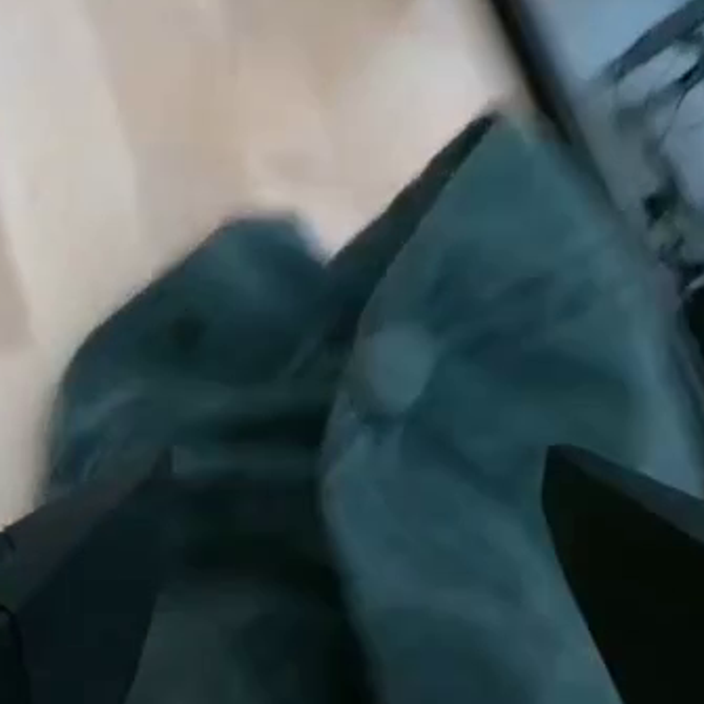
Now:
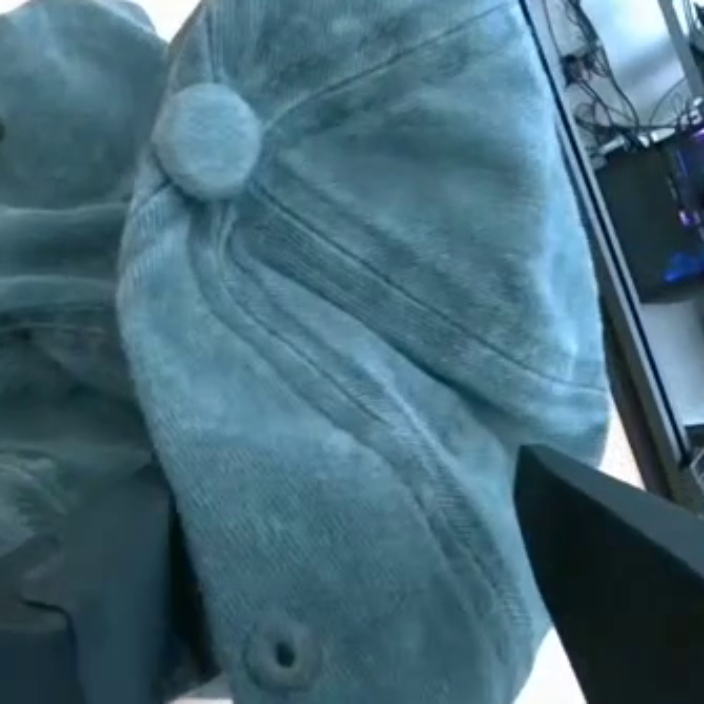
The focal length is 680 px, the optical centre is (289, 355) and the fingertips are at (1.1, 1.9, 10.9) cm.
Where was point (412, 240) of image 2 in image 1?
[544, 437]
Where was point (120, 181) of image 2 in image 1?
[289, 366]
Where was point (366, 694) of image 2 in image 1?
out of view
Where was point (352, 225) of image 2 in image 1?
[494, 431]
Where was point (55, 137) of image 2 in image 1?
[239, 328]
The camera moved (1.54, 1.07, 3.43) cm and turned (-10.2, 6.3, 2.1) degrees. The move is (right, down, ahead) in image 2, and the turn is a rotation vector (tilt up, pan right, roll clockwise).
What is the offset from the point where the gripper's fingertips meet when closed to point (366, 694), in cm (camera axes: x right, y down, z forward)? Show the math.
In image 1: out of view, so can't triangulate
Depth by eye ~ 10.3 cm
Right of the camera = (x - centre x) * depth / focal length = (366 - 289) * 10.3 / 680 = 1.2 cm
Down from the camera = (y - centre y) * depth / focal length = (694 - 355) * 10.3 / 680 = 5.1 cm
Offset = (right, down, depth) - fingertips = (1.2, 5.1, 10.3) - (1.1, 1.9, 10.9) = (0.1, 3.2, -0.6) cm
Would the fingertips close on that exact spot? no
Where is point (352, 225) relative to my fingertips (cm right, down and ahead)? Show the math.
In image 1: (494, 431)
Lens distortion: small
With the camera's turn undone = (494, 431) rotated by (10.2, -6.3, -2.1) degrees = (414, 303)
Shift in y = 303 - 225 = 78 px
Pixels from centre = 303 - 355 = -52 px
Depth = (focal length * move down - pixels from centre * move ahead) / shift = (680 * 1.07 - (-52) * 3.43) / 78 = (727.6 - (-178.36)) / 78 = 905.96 / 78 = 11.6 cm
Right of the camera = (x - centre x) * depth / focal length = (352 - 289) * 11.6 / 680 = 1.1 cm
Down from the camera = (y - centre y) * depth / focal length = (225 - 355) * 11.6 / 680 = -2.2 cm
Offset = (right, down, depth) - fingertips = (1.1, -2.2, 11.6) - (1.1, 1.9, 10.9) = (0.0, -4.1, 0.7) cm
Would the fingertips close on that exact spot? no
